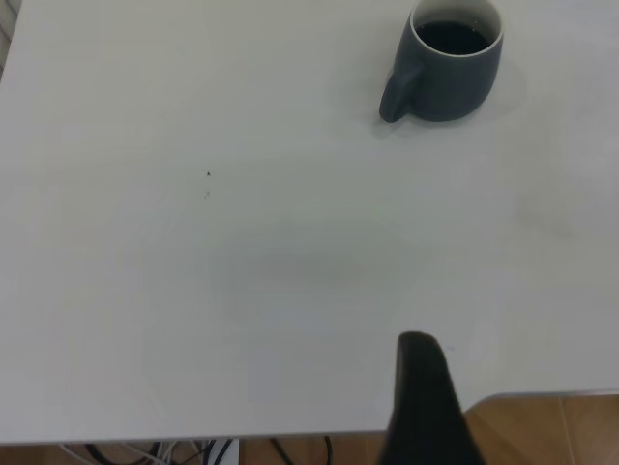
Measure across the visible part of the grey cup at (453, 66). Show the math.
Physical size ≈ 9.4 cm
Edges: (397, 48), (495, 80)
Size in pixels = √((495 − 397)² + (80 − 48)²) = 103 px
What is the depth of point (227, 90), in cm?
58.8
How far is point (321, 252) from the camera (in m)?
0.51
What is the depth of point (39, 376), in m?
0.47
